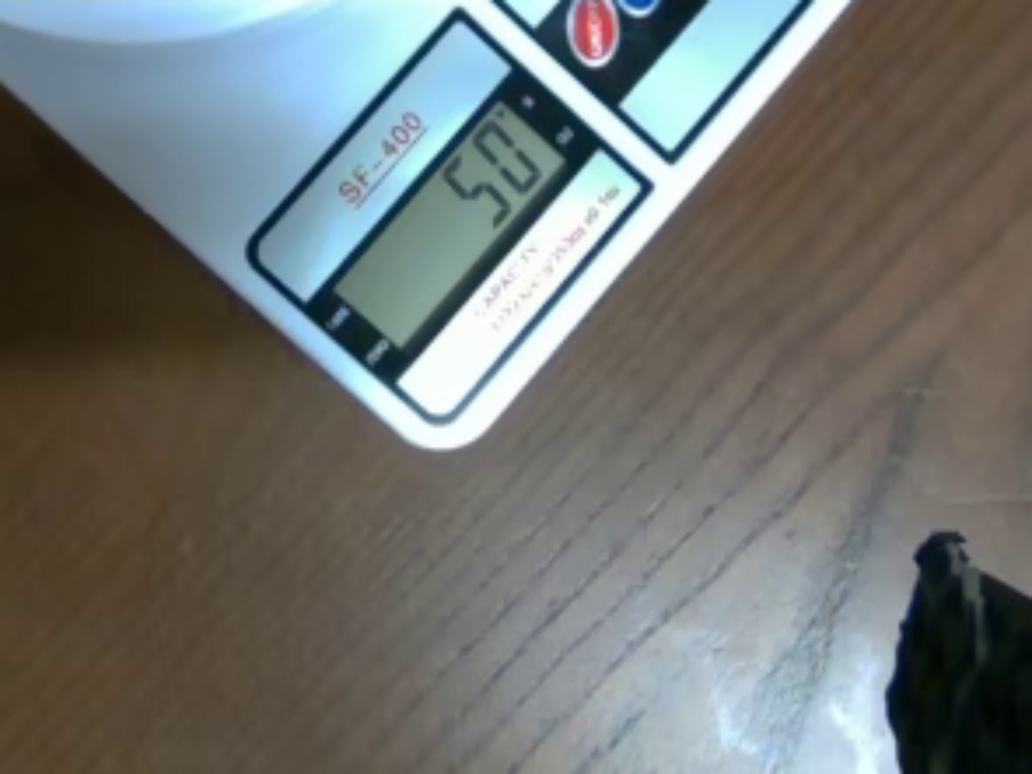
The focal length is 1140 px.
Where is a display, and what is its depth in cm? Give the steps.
Position in the image: (495, 176)
Edge pixels: (371, 324), (537, 130)
Apparent size = √((537 − 371)² + (324 − 130)²) = 255 px
Physical size ≈ 5.4 cm
Depth = focal length × physical size ÷ apparent size = 1140 × 5.4 ÷ 255 = 24.1 cm
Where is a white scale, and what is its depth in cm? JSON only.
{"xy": [418, 152], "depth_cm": 23.7}
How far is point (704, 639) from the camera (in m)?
0.24
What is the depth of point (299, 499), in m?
0.25
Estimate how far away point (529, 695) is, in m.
0.24
